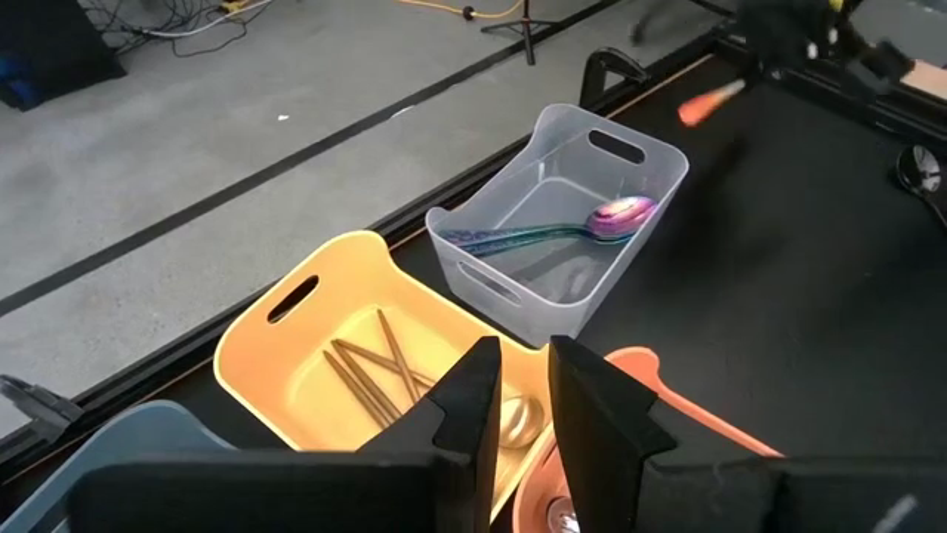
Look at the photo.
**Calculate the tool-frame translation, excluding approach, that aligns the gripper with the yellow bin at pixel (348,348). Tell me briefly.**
Move 11.4cm to the left and 13.2cm down.

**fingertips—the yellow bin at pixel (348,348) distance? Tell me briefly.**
29.7cm.

